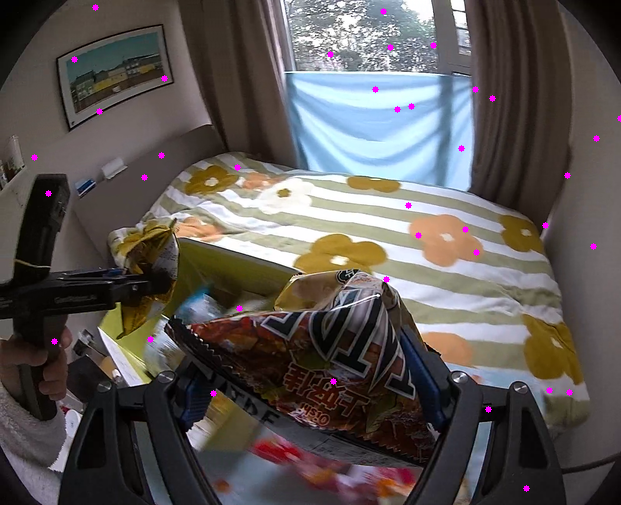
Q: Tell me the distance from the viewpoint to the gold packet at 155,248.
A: ~16.8 cm
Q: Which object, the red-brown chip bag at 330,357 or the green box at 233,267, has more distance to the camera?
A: The green box
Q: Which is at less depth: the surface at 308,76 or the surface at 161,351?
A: The surface at 161,351
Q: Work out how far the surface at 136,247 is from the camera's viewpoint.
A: ~16.2 cm
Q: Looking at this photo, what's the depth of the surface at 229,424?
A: ~20.0 cm
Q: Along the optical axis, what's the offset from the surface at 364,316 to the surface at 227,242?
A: ~85.3 cm
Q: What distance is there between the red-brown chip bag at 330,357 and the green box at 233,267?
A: ~33.8 cm
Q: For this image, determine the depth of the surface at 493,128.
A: ~70.6 cm
